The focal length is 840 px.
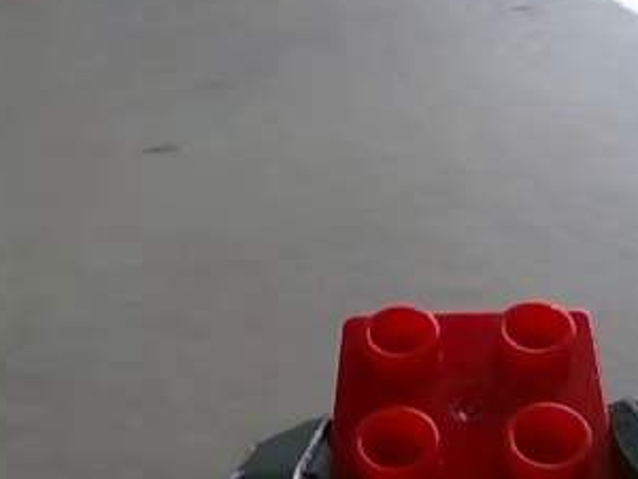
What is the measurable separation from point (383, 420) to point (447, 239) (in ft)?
0.395

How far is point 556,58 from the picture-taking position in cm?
27.4

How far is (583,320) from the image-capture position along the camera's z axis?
0.094m

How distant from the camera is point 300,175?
230 mm

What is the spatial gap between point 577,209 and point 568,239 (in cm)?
1.3

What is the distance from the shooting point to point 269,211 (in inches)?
8.56

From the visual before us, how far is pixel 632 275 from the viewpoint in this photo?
18.4 centimetres

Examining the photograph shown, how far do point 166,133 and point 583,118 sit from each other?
0.395ft

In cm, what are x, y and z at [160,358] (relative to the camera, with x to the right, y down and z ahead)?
(-3.3, 2.5, 18.0)

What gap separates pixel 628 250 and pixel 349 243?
0.215 feet

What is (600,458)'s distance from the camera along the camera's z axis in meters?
0.082

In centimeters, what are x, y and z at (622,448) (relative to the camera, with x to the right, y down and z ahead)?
(3.0, 2.0, 7.8)

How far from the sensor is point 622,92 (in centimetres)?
25.2

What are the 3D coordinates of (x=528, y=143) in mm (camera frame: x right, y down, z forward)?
(58, -26, 234)

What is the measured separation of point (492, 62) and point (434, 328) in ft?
0.649

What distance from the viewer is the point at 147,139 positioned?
0.252 metres

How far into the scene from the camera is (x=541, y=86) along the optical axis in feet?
0.853
